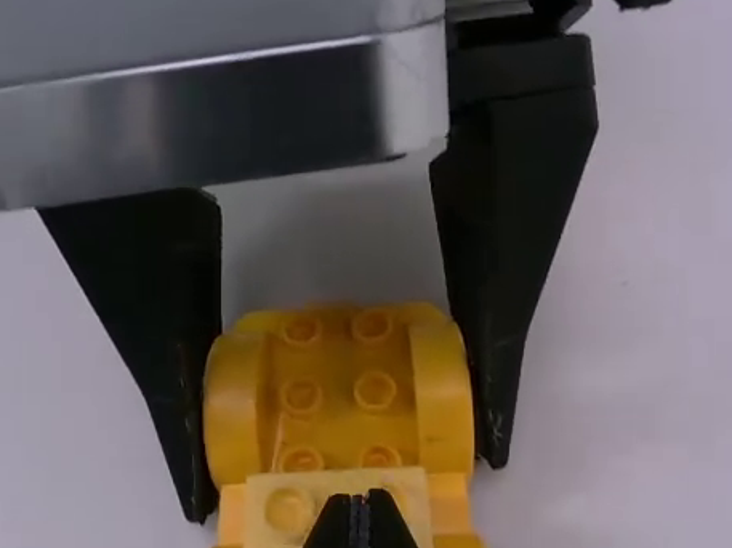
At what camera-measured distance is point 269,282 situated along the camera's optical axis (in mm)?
180

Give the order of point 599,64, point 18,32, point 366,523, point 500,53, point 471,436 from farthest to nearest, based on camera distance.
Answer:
point 599,64 → point 471,436 → point 500,53 → point 366,523 → point 18,32

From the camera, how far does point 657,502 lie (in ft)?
0.468

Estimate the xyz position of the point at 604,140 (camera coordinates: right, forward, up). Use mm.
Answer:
(77, 204, 43)

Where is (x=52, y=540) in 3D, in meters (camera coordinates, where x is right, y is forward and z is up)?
(-0.074, 0.143, -0.063)

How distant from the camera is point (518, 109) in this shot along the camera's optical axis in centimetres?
10.5

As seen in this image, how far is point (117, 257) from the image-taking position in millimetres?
109

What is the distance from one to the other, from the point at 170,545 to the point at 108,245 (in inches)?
2.98

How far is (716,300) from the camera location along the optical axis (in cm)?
17.0

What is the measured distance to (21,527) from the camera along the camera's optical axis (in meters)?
0.145

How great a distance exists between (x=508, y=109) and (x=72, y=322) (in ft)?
0.439

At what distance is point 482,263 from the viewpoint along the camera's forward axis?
12.0 centimetres

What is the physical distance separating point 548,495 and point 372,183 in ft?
0.343

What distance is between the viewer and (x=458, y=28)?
10.7 centimetres

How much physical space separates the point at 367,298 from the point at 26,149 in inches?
5.23

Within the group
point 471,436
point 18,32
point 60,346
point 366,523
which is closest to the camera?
point 18,32

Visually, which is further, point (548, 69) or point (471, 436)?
point (471, 436)

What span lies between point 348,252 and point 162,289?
78 millimetres

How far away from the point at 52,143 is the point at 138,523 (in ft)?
0.404

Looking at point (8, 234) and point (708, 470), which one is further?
point (8, 234)

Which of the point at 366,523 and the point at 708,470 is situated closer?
the point at 366,523

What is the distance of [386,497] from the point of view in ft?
0.287

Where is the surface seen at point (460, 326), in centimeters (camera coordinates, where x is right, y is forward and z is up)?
(2.1, 14.0, -1.2)
